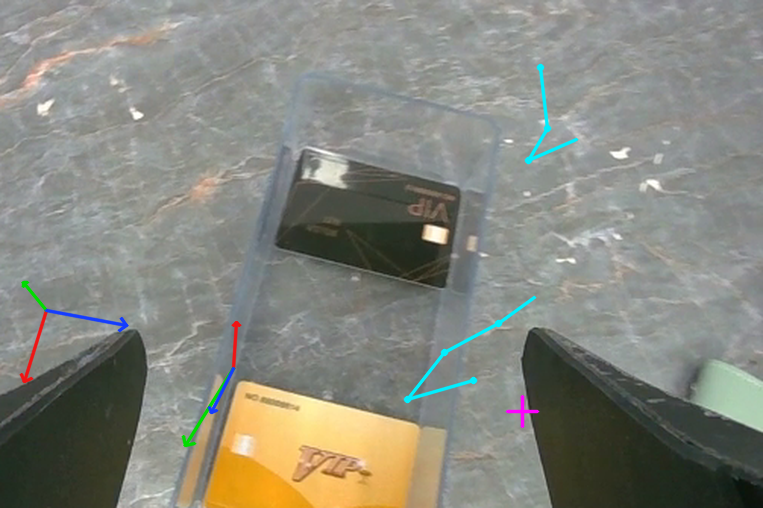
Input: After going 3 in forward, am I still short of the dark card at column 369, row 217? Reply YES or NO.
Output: YES
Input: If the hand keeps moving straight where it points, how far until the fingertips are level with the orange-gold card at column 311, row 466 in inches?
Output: Close to 1.4 in.
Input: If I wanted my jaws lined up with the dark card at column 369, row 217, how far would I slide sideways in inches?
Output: 0.6 in right, more or less.
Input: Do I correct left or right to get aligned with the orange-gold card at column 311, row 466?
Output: Left, judging by the image.
